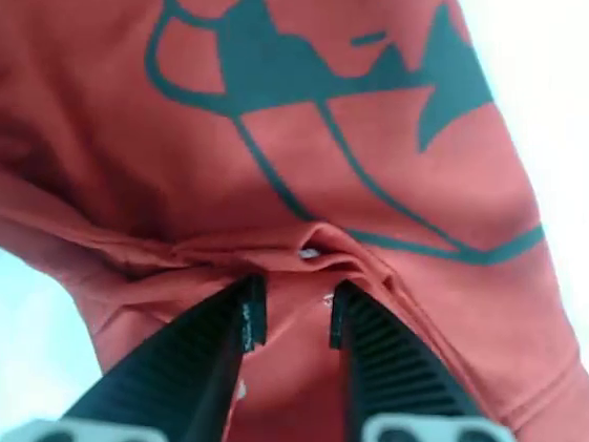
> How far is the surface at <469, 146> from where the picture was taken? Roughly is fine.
About 5 in.
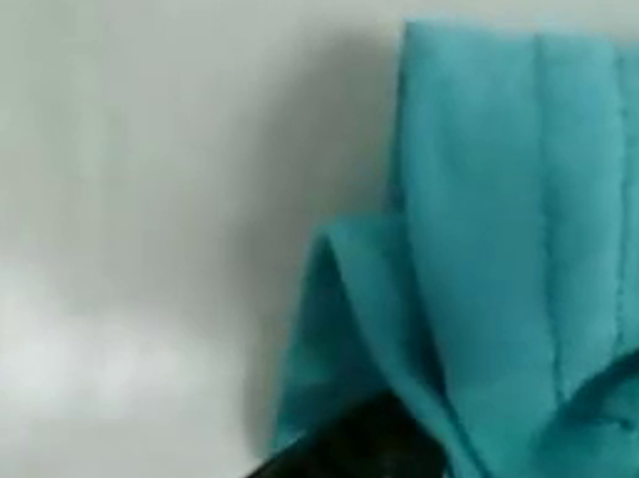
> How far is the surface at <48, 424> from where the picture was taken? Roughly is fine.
About 6 in.
